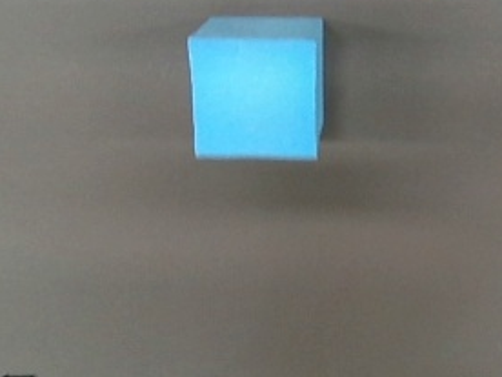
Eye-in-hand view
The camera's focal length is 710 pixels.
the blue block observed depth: 34.8 cm
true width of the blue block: 6.5 cm
